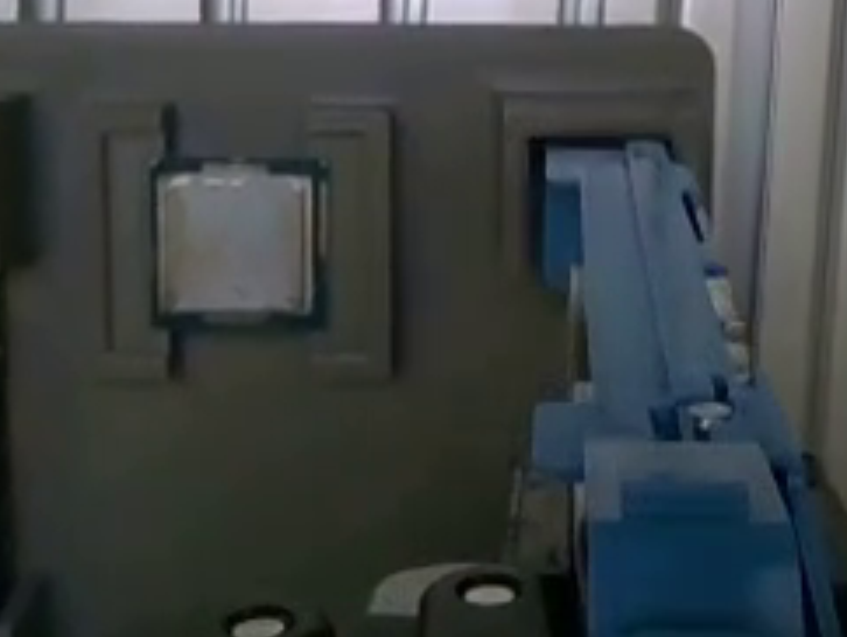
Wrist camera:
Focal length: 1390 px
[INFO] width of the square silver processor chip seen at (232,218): 0.032 meters.
